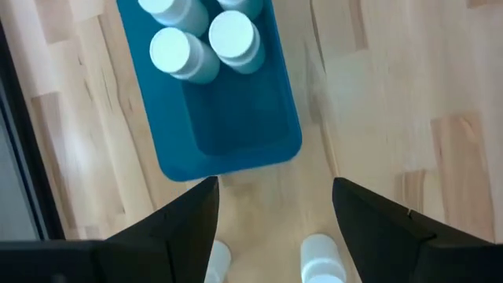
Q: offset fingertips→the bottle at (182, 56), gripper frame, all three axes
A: Left 67mm, up 52mm, forward 118mm.
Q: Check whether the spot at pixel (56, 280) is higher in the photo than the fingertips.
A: No.
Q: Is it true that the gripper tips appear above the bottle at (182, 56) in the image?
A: No.
